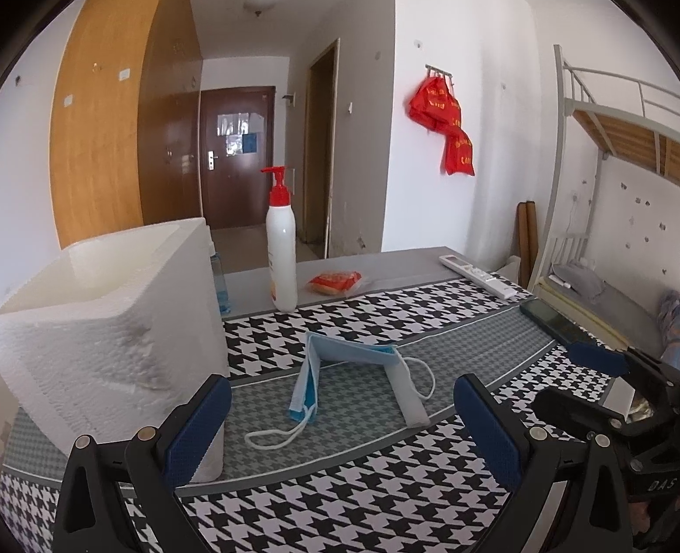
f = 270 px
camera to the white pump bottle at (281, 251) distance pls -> 34.0 centimeters from the camera.
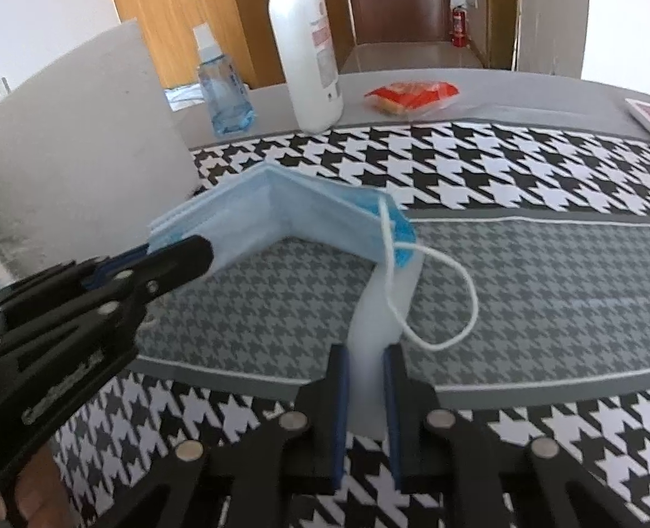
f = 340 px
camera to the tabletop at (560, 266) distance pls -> 15.5 centimeters from the camera.
